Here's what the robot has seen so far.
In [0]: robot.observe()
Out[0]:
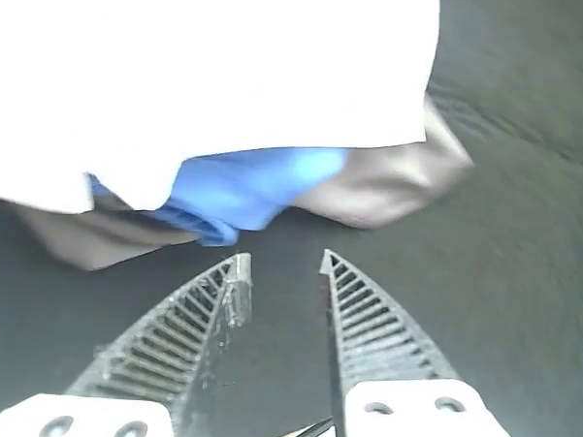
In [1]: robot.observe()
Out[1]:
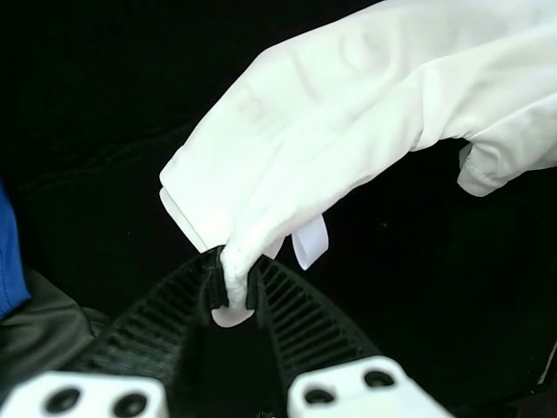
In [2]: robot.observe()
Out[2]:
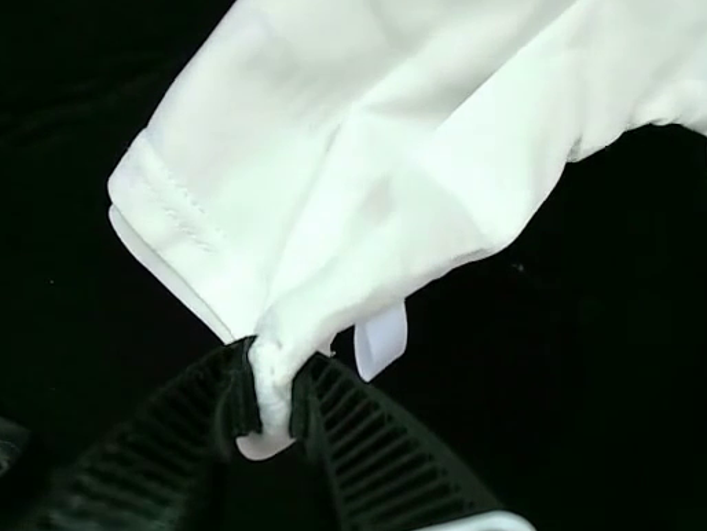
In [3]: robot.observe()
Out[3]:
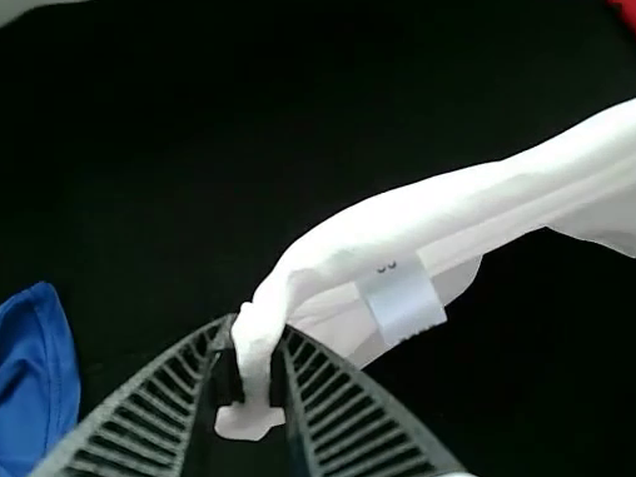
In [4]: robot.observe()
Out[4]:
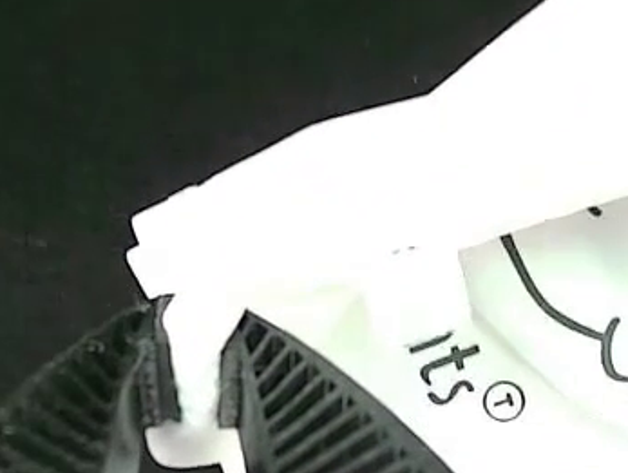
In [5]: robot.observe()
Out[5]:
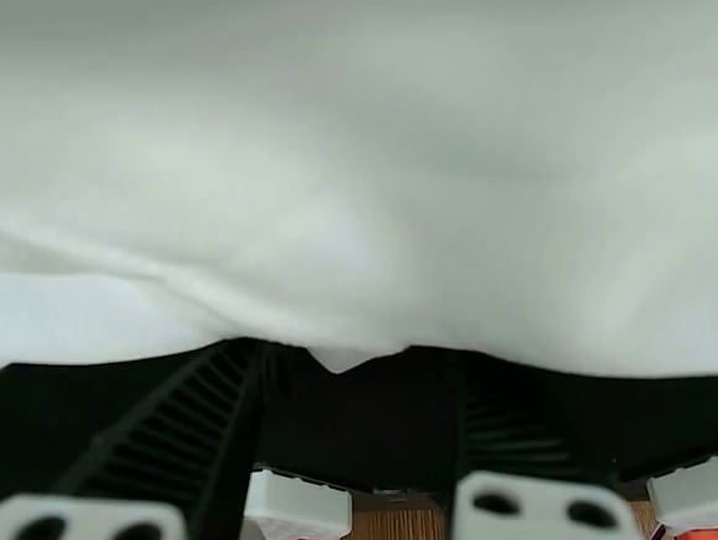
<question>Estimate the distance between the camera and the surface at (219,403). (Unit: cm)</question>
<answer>12.5 cm</answer>
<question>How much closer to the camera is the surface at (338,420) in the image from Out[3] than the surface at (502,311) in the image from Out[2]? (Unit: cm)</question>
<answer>12.0 cm</answer>
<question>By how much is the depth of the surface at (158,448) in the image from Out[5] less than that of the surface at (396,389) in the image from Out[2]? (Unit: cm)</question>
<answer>11.3 cm</answer>
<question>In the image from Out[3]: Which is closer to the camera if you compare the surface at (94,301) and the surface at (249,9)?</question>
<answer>the surface at (94,301)</answer>
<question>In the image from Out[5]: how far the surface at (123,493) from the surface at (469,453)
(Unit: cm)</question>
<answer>6.3 cm</answer>
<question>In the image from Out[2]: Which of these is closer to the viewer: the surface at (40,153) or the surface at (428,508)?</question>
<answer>the surface at (428,508)</answer>
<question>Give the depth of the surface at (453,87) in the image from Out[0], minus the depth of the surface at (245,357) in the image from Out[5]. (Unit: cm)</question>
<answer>14.7 cm</answer>
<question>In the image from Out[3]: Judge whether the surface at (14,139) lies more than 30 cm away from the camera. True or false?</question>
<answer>true</answer>
